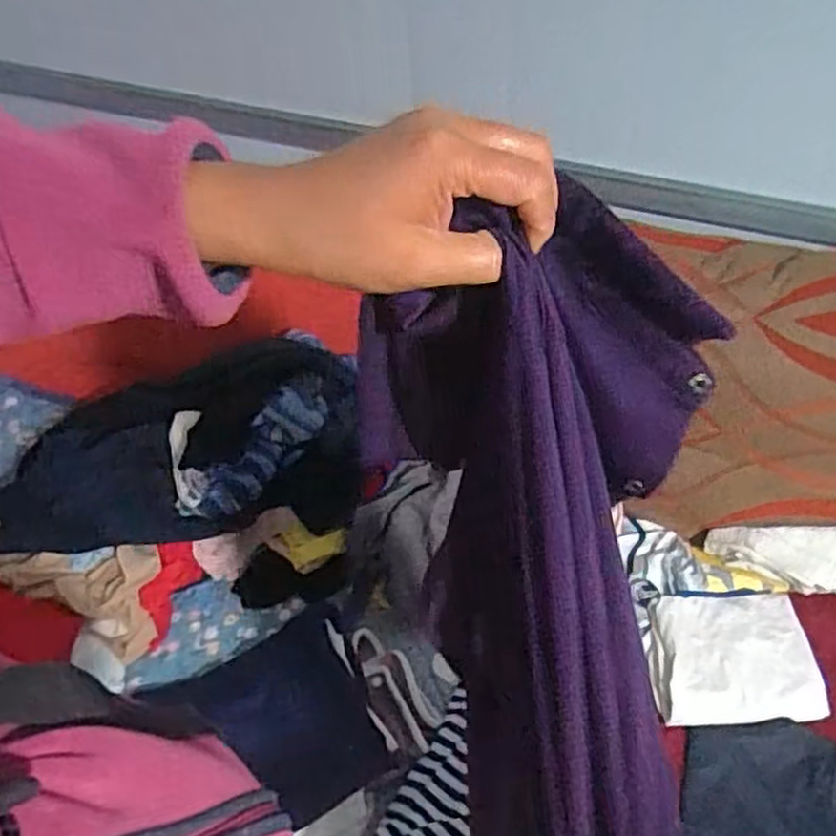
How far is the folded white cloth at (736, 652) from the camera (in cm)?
100.9
